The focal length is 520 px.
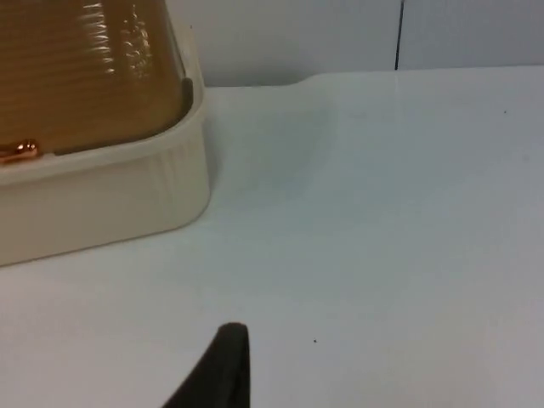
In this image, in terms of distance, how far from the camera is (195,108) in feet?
1.609

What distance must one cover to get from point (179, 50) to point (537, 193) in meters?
0.402

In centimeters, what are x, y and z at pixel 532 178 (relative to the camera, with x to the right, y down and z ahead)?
(28.6, -4.5, 57.1)

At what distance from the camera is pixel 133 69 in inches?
18.31

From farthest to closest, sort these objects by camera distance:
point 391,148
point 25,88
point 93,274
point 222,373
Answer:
point 391,148
point 93,274
point 25,88
point 222,373

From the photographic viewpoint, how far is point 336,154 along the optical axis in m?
0.633

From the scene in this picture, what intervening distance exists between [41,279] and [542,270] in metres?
0.487

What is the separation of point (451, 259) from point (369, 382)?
0.156m

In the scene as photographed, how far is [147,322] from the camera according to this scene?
0.482 m

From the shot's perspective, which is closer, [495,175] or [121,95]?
[121,95]

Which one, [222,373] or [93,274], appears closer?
[222,373]

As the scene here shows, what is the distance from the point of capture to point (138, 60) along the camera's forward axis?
0.467m

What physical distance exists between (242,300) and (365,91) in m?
0.382

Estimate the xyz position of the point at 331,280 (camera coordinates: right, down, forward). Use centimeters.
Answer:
(5.7, 6.0, 49.6)

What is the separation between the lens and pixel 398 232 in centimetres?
53.2

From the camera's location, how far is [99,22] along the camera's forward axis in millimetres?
457

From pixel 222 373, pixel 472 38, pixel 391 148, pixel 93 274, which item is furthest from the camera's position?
pixel 472 38

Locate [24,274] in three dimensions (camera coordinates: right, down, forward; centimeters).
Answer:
(-25.5, 5.7, 54.0)

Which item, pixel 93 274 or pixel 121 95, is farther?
pixel 93 274

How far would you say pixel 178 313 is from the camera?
0.486 metres

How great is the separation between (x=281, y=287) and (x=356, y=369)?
10.7cm

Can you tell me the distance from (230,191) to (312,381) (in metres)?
0.255

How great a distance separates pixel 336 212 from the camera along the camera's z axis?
561mm
